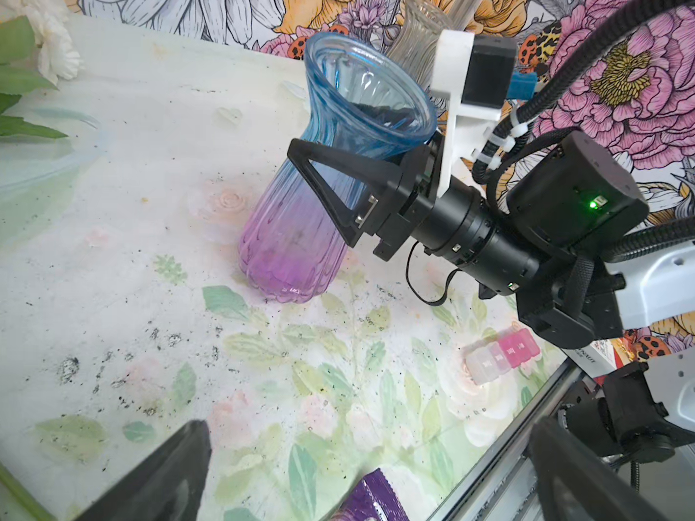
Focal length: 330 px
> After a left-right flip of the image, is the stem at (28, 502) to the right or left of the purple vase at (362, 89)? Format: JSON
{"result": "right"}
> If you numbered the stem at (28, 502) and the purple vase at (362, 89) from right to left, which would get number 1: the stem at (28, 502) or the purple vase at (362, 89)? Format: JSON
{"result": "the purple vase"}
